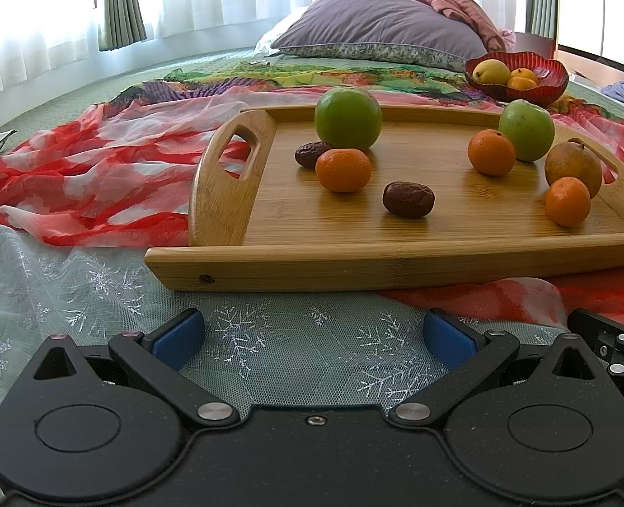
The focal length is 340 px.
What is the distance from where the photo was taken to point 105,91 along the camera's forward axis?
838 mm

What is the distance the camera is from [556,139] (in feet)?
0.920

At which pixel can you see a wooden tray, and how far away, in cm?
[363,259], 14.6 cm

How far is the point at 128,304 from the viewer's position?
15.3 centimetres

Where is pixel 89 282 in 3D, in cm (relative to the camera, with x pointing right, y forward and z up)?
(-12.9, 16.5, -1.9)

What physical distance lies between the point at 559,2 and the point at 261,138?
1.854 m

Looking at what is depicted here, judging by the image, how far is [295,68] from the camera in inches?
24.79

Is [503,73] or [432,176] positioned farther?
[503,73]

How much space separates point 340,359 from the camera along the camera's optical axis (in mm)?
132

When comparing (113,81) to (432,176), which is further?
(113,81)

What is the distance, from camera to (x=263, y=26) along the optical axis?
1352 millimetres

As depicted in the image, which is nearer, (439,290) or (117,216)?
(439,290)

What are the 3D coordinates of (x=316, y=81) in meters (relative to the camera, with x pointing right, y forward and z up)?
(0.006, 0.515, 0.289)

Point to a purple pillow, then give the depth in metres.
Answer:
(381, 33), 0.788 metres

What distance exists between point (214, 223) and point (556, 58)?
6.283 ft

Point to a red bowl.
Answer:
(539, 78)

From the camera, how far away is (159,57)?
1.423m

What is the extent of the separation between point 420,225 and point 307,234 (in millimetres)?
66

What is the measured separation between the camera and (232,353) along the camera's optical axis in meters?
0.136

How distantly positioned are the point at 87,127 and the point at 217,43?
51.95 inches
